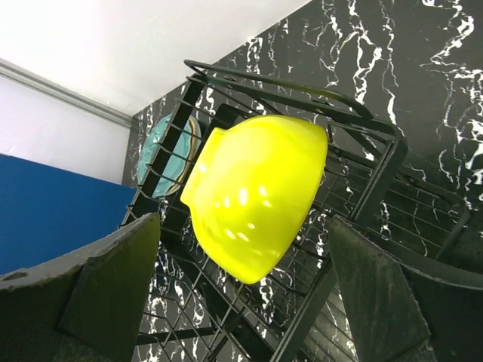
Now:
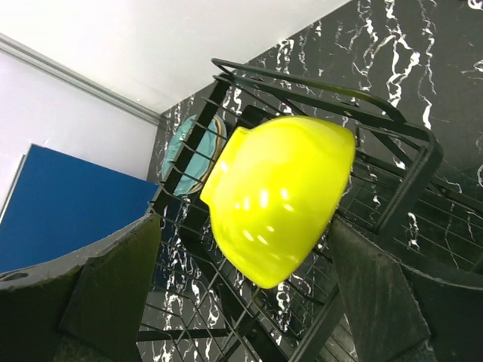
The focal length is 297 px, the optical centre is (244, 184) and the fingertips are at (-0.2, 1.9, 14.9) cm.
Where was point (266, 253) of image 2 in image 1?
[248, 249]
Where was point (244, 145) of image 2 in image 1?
[222, 145]
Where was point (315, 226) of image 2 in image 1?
[293, 221]
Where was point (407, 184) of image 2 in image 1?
[377, 176]
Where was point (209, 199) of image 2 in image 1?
[189, 200]
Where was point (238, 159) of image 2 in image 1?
[216, 159]
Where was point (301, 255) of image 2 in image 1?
[282, 249]
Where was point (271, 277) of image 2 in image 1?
[254, 272]
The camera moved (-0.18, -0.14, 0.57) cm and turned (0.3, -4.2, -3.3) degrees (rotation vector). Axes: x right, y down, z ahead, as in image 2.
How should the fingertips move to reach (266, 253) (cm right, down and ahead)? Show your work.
In image 1: (248, 249)
Lens distortion: small
Corrected for the turn = (248, 249) rotated by (-0.3, 4.2, 3.3) degrees = (266, 252)
Parallax in y = 252 − 253 = -1 px, too small to triangulate
Depth ≈ 14.8 cm
Right of the camera = (x − centre x) × depth ÷ focal length = (266 − 244) × 14.8 ÷ 297 = 1.1 cm
Down from the camera = (y − centre y) × depth ÷ focal length = (253 − 184) × 14.8 ÷ 297 = 3.4 cm
Offset = (right, down, depth) − fingertips = (1.1, 3.4, 14.8) − (-0.2, 1.9, 14.9) = (1.3, 1.5, -0.1) cm
Would the fingertips close on that exact spot? yes
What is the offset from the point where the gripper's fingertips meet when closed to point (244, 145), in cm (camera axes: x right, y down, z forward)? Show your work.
In image 1: (222, 145)
Lens distortion: small
Corrected for the turn = (222, 145) rotated by (-0.3, 4.2, 3.3) degrees = (246, 146)
Parallax in x = 246 − 244 = 2 px, too small to triangulate
Depth ≈ 16.7 cm
Right of the camera = (x − centre x) × depth ÷ focal length = (244 − 244) × 16.7 ÷ 297 = 0.0 cm
Down from the camera = (y − centre y) × depth ÷ focal length = (145 − 184) × 16.7 ÷ 297 = -2.2 cm
Offset = (right, down, depth) − fingertips = (0.0, -2.2, 16.7) − (-0.2, 1.9, 14.9) = (0.2, -4.1, 1.8) cm
Would the fingertips close on that exact spot? no
